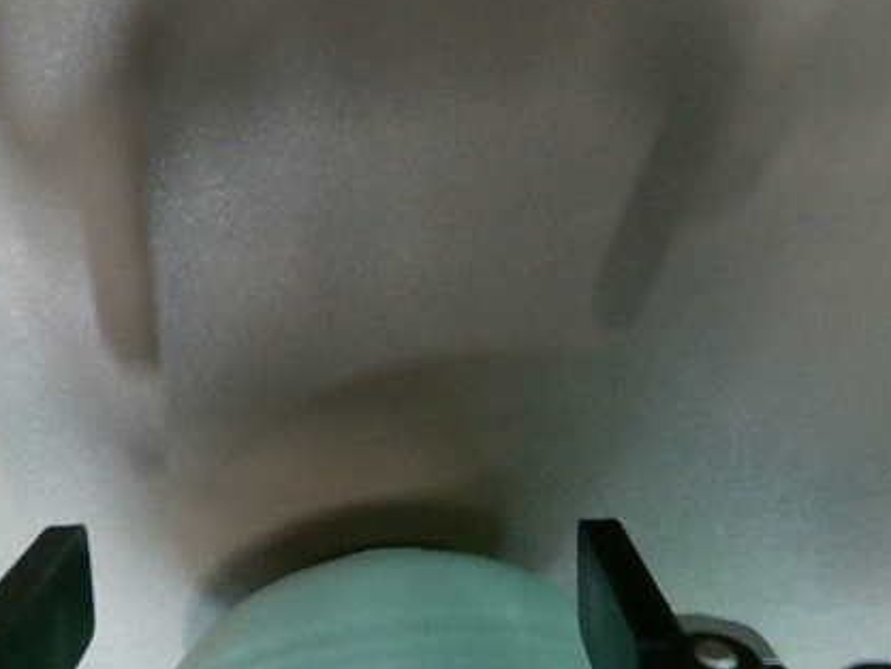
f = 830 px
Is the pale mint-green bowl near [374, 644] left or right of the gripper, and by how much (inches)? Return JSON. Use signs: + is right.
Answer: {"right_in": 0.3}
Say whether I should move up or down, in my camera's view, to point at the pale mint-green bowl near [374, 644]. Return JSON.
Answer: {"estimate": "down"}
